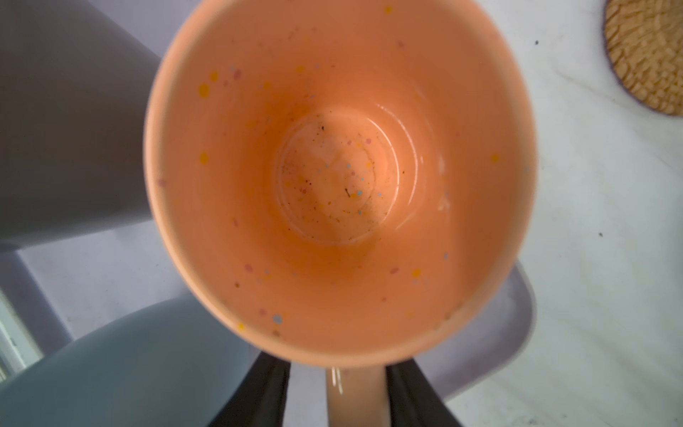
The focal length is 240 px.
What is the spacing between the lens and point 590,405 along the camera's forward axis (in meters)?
0.161

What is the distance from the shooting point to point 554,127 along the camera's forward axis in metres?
0.149

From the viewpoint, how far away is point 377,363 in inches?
2.02

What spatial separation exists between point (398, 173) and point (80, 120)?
113mm

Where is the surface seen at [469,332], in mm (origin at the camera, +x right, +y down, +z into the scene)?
(88, 77, 154)

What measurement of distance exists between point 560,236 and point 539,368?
8.4 cm

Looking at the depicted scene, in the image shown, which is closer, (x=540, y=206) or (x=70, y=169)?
(x=70, y=169)

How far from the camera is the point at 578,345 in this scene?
158mm

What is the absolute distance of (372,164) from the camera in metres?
0.123

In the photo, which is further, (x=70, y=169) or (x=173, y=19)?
(x=173, y=19)

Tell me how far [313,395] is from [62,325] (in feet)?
0.541

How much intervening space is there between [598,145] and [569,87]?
0.039 m

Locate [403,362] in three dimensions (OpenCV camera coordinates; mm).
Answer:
(21, 45, 72)

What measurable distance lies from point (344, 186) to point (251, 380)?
0.084 metres

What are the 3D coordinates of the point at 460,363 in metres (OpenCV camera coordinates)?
(0.083, 0.096, 0.155)

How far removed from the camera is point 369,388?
66 mm

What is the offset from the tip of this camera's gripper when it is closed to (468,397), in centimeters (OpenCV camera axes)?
(9.0, 7.0, 6.6)

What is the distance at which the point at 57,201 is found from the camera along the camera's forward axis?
6.3cm

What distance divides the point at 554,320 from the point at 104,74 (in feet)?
0.826

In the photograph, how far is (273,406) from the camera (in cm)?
7.2

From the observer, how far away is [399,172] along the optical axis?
0.118 metres

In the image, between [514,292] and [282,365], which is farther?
[514,292]

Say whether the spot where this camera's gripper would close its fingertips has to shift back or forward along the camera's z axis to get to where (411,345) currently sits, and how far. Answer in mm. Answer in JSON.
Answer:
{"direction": "back", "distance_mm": 43}

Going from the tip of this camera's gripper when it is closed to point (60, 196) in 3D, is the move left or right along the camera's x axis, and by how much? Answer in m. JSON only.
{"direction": "left", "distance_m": 0.073}

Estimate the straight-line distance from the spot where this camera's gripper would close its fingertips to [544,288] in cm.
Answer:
15.0
